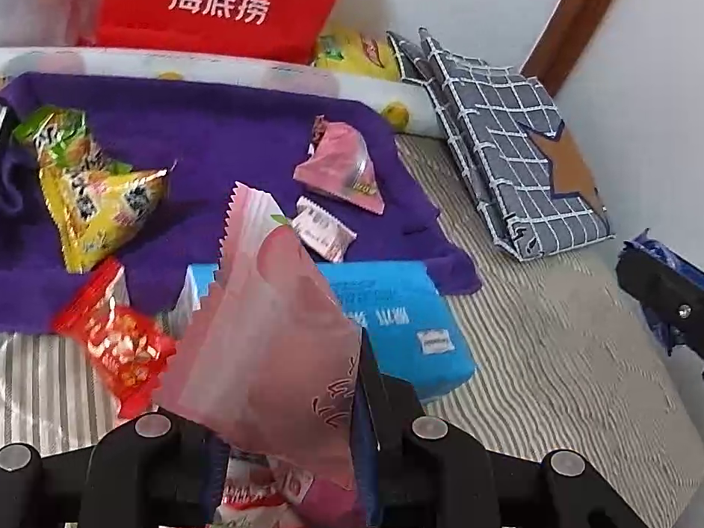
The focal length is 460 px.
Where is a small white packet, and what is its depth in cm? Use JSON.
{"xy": [320, 230], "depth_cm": 32.3}
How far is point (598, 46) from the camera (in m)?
0.60
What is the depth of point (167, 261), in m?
0.29
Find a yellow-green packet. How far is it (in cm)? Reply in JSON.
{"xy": [89, 193], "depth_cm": 25.4}
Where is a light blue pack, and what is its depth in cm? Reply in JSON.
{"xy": [403, 320], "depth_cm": 25.1}
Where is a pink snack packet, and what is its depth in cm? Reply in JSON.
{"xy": [276, 327], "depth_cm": 9.2}
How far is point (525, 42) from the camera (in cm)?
68.1
